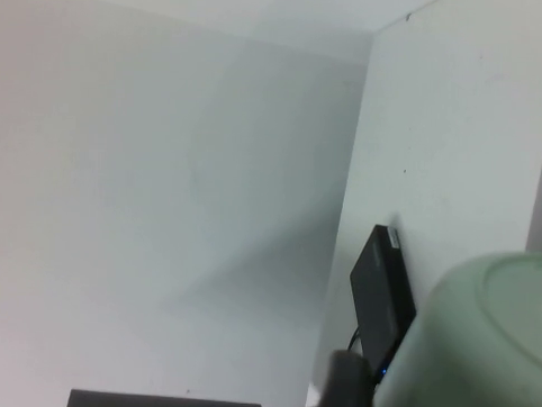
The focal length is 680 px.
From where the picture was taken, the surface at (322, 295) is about 56 inches away.
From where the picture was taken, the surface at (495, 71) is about 30 inches away.
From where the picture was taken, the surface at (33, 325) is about 52 inches away.
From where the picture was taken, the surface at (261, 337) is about 56 inches away.
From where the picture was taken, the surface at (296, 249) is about 56 inches away.
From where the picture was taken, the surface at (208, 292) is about 54 inches away.
